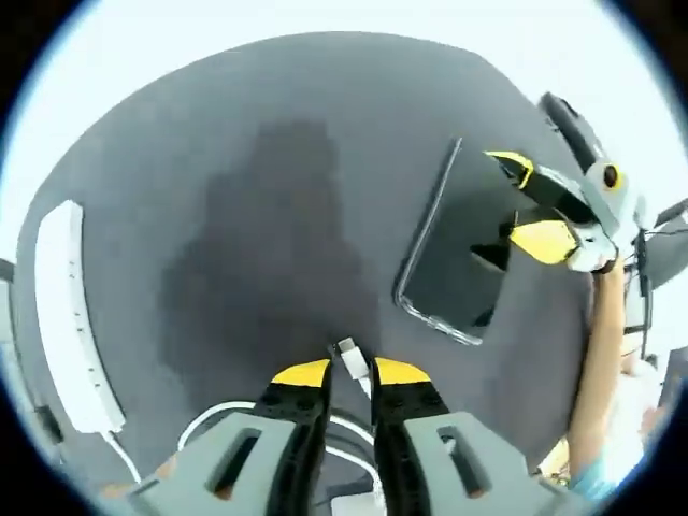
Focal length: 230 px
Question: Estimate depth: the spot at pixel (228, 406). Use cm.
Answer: The camera is 10 centimetres from the spot at pixel (228, 406).

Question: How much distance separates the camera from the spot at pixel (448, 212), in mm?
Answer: The spot at pixel (448, 212) sits about 153 millimetres away.

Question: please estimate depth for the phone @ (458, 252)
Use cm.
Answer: Maybe 15 centimetres.

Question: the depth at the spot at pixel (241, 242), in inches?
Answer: The spot at pixel (241, 242) sits about 5 inches away.

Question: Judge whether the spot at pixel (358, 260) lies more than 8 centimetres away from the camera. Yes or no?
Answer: Yes

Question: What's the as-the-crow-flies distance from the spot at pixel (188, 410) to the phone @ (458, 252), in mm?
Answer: Looks like 213 millimetres.

